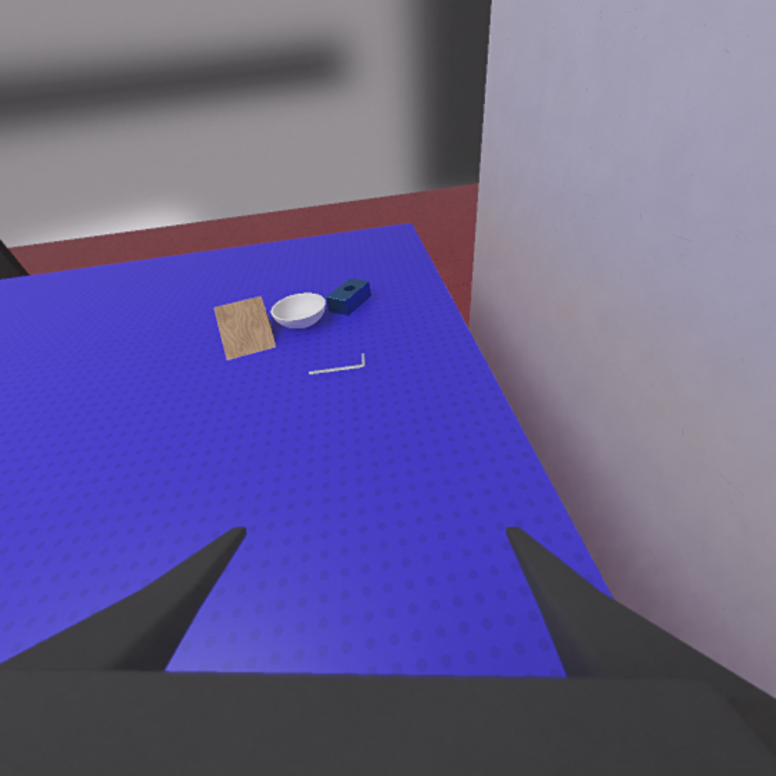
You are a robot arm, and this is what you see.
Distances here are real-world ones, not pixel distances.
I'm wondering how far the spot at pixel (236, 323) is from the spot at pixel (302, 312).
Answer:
4.3 inches
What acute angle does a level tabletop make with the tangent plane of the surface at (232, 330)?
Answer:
31°
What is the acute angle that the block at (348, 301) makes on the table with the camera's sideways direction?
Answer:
61°
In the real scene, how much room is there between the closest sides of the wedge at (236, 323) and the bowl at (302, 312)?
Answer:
0.3 inches
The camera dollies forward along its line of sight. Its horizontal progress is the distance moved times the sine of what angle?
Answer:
48°
